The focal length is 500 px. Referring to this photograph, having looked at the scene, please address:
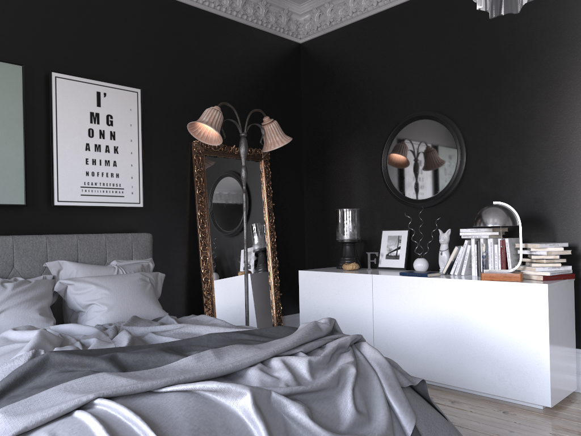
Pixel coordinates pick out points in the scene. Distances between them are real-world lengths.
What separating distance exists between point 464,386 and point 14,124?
3945 mm

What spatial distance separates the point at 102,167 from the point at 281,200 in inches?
83.2

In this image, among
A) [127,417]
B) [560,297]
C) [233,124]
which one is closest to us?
[127,417]

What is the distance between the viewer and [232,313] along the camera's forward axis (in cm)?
500

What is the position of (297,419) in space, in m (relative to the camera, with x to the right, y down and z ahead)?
(0.03, 0.75, 1.99)

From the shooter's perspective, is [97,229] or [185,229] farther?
[185,229]

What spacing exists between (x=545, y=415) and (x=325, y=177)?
3.26 meters

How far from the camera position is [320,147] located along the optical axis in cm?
580

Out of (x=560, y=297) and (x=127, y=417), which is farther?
(x=560, y=297)

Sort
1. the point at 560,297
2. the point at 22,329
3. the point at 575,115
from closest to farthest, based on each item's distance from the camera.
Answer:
the point at 22,329, the point at 560,297, the point at 575,115

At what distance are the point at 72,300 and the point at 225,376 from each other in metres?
1.82

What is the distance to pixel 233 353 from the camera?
2362 millimetres

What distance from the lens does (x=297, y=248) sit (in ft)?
19.3

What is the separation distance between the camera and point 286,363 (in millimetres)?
2307

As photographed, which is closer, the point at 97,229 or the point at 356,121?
the point at 97,229

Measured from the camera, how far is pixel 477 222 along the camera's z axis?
12.3ft

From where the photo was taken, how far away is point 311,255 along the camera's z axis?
5912 mm

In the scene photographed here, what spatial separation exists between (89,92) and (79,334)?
7.25 feet

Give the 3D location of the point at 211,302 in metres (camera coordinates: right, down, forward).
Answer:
(-0.75, 0.72, 4.83)

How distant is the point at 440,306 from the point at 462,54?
7.50 feet

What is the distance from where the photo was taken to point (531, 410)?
3.51m

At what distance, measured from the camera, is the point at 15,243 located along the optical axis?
3653mm

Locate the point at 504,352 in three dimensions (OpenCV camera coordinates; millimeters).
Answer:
(1548, 904, 3645)
